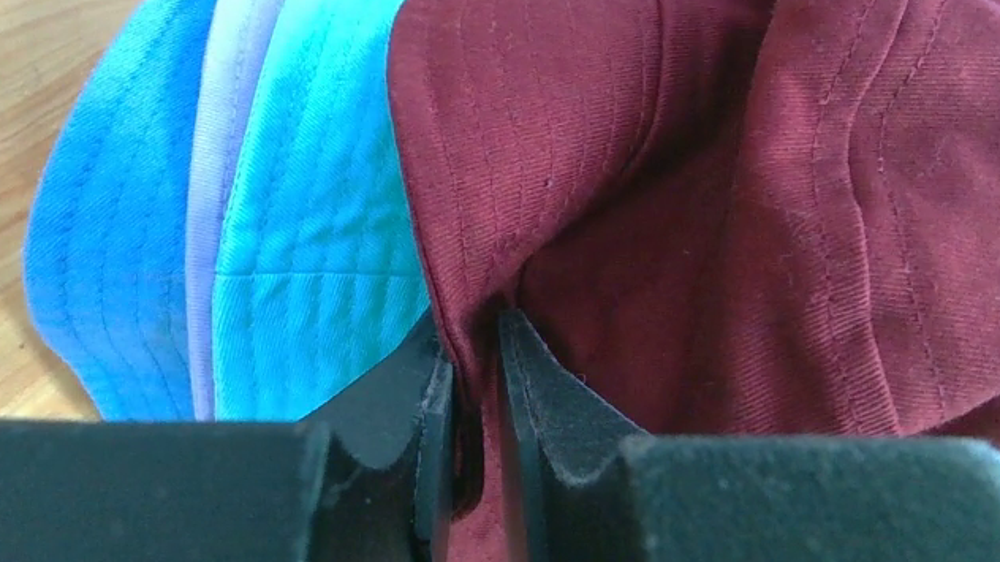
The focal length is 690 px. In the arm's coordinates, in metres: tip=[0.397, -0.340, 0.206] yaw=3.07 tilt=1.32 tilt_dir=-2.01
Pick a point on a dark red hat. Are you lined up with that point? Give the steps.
Dark red hat: pixel (761, 160)
Spot straight below the gripper: (478, 314)
Offset right in the image ≈ -0.005 m, after correcting for the viewing angle (in raw pixels, the point is right of the landing spot)
Offset up in the image ≈ 0.022 m
Image right, in the arm's axes = (cos(yaw), sin(yaw)) = (cos(3.07), sin(3.07)) = (-0.997, 0.072)
Image up, in the arm's axes = (-sin(yaw), cos(yaw)) = (-0.072, -0.997)
Move = offset right × image right + offset up × image up = -0.005 × (-0.997, 0.072) + 0.022 × (-0.072, -0.997) = (0.003, -0.022) m
New position = tip + move = (0.397, -0.340) + (0.003, -0.022) = (0.400, -0.362) m
Distance to move = √(0.003² + (-0.022)²) = 0.022 m
Lined up (within 0.02 m)? 0.022 ≥ 0.02, so no
